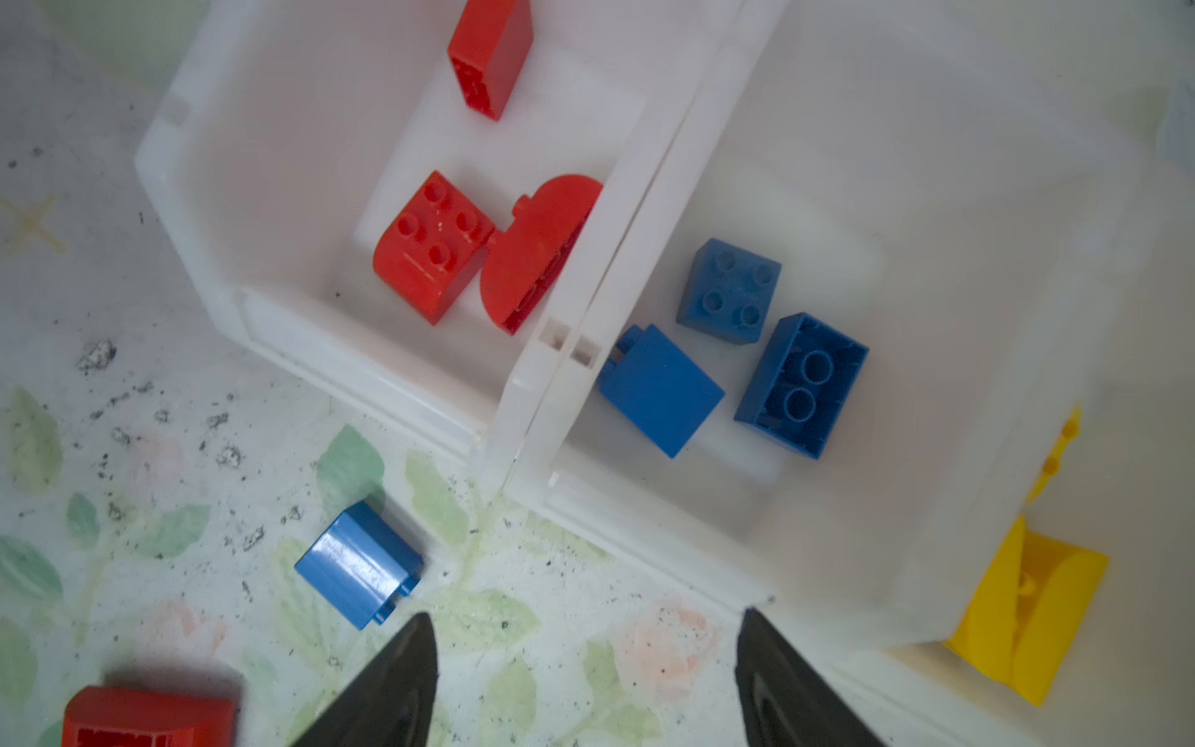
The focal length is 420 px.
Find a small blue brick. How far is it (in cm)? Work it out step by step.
Pixel: (653, 385)
Edge pixels: (628, 418), (686, 355)
Size in pixels = √((686 - 628)² + (418 - 355)²) = 86 px
Actual size ≈ 3.1 cm
Depth = focal length · actual size / size in pixels = 420 · 3.1 / 86 = 15.1 cm
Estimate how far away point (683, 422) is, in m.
0.162
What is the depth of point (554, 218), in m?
0.166
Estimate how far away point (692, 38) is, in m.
0.120
